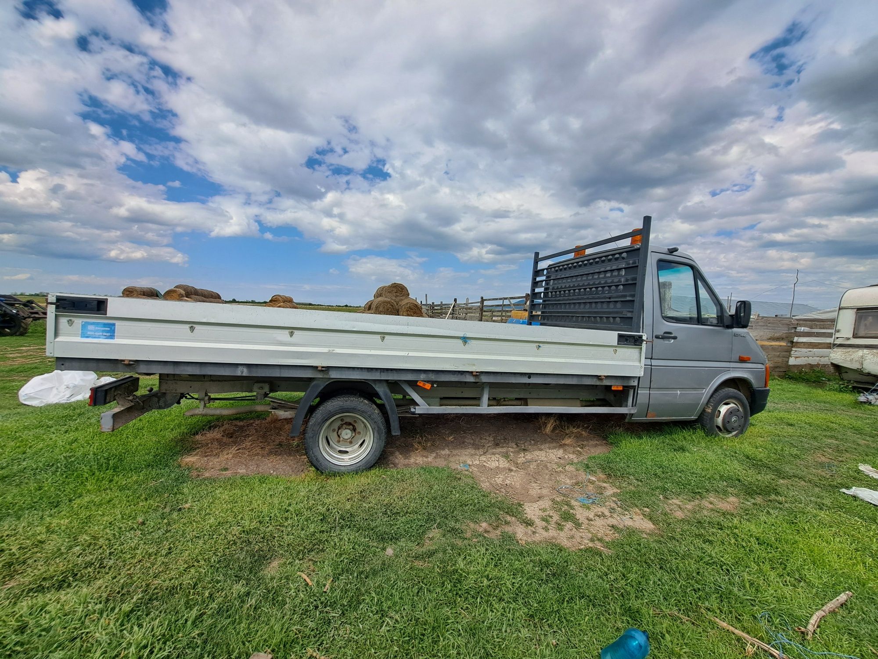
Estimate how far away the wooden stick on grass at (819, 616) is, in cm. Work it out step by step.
Opposite edges: (849, 591), (805, 637)
Real size ≈ 36.5 cm
Size in the image = √((849 − 805)² + (637 − 591)²) = 64 px
Focal length ≈ 390 px
Depth = focal length × real size ÷ size in the image = 390 × 36.5 ÷ 64 = 222.4 cm
